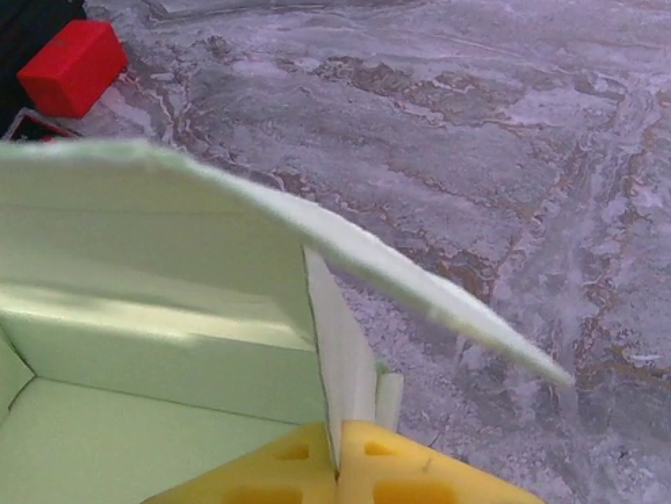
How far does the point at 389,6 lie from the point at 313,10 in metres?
0.053

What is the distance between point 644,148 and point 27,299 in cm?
26.7

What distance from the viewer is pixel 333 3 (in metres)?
0.369

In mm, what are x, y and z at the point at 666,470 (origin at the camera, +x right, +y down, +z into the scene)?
(105, 69, 167)

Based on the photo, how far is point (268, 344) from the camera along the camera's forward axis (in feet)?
0.490

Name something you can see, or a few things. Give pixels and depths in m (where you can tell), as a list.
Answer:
- box floor [102, 448]: 0.185 m
- thin upright side wall [342, 367]

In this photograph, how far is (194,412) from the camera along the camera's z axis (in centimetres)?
19.0

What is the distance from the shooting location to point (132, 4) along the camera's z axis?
15.89 inches

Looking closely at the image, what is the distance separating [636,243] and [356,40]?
0.687ft

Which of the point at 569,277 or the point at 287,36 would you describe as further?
the point at 287,36

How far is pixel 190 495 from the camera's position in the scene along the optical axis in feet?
0.223

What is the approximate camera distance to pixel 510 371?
19.3 cm

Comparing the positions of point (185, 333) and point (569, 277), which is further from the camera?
point (569, 277)

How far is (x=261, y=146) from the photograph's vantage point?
28.5cm

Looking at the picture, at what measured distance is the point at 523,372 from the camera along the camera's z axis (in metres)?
0.192

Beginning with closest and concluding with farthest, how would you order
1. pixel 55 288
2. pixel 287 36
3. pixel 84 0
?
1. pixel 55 288
2. pixel 287 36
3. pixel 84 0

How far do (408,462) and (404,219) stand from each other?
174 millimetres

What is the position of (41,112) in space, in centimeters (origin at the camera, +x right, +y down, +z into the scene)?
(-18.0, -8.6, 32.1)
